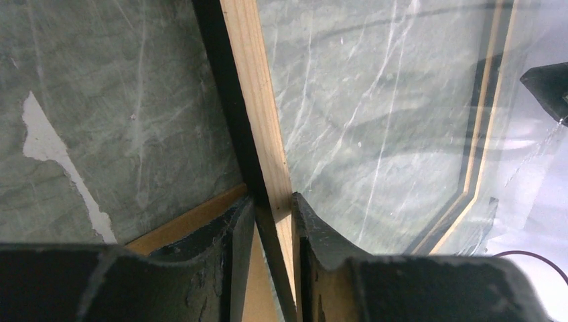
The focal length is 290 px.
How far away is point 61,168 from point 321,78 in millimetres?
130

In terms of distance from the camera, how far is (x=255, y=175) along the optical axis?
141 mm

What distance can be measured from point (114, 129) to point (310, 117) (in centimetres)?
10.2

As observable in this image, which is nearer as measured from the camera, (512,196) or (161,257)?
(161,257)

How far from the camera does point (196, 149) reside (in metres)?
0.128

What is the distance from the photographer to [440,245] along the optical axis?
0.420 meters

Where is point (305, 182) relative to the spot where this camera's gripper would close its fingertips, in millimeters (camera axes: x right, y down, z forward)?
(20, -5, 34)

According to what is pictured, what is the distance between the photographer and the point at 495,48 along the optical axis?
1.142 feet

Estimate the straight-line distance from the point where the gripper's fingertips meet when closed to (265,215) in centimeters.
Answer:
1.1

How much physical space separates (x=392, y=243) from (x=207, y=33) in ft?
0.927

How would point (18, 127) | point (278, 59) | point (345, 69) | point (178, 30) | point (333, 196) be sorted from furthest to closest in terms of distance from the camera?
point (333, 196) → point (345, 69) → point (278, 59) → point (178, 30) → point (18, 127)

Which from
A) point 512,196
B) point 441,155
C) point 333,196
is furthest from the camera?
point 512,196

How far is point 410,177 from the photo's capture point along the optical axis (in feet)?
0.951

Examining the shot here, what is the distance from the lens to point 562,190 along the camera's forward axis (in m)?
0.546

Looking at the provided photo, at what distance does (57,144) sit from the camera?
0.311 ft

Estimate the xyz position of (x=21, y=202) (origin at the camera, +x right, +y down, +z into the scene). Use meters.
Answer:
(-0.085, 0.013, 0.093)

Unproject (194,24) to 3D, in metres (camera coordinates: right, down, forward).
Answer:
(-0.035, -0.054, 0.112)

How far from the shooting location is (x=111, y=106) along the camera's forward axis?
0.334 ft

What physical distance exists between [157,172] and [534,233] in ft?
2.581

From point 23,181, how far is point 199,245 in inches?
2.52

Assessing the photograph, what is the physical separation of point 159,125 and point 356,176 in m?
0.153

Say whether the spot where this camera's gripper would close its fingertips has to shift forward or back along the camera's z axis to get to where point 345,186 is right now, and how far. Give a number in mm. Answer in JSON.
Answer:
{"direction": "forward", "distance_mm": 66}

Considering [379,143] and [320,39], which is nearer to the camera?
[320,39]

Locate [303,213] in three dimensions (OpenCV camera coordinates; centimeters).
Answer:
(0.8, 1.9, 10.8)

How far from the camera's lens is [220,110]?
130 mm

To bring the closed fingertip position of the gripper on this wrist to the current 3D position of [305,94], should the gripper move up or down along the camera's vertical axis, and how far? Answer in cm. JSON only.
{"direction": "up", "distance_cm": 5.5}

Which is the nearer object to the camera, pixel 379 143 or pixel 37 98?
pixel 37 98
